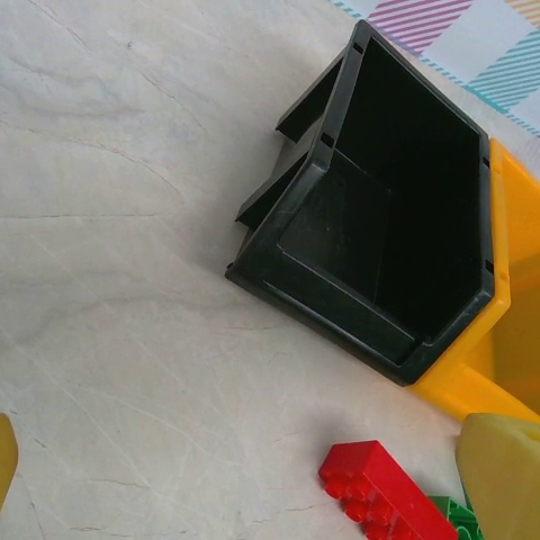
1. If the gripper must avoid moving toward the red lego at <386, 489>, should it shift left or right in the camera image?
Left
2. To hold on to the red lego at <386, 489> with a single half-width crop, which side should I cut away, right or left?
Left
